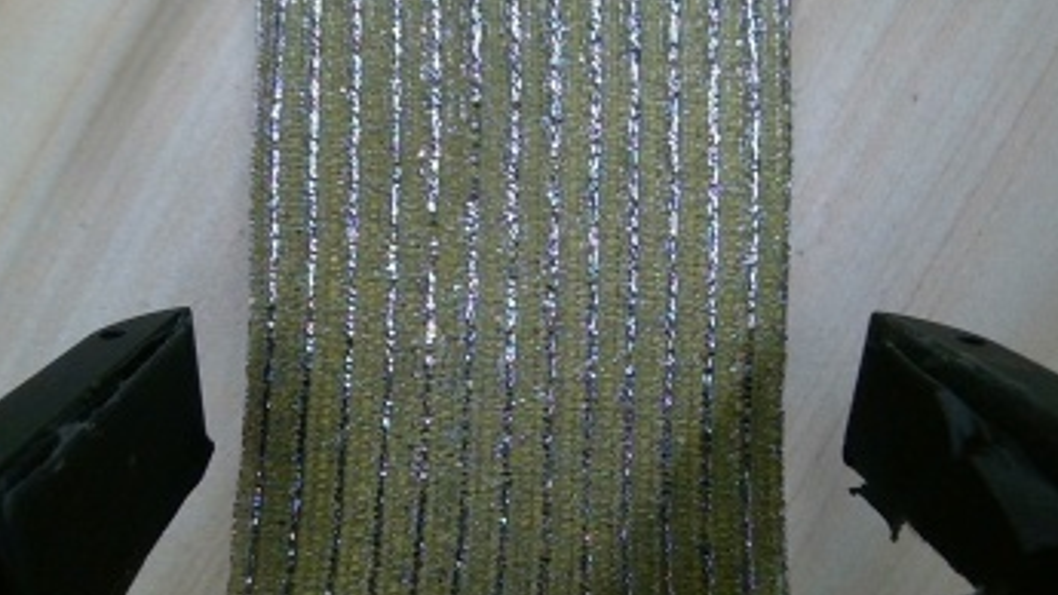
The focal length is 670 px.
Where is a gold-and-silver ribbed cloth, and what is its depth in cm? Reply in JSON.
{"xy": [510, 501], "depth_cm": 9.9}
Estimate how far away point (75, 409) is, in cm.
6.7
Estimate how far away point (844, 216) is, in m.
0.119
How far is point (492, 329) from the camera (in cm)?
10.0
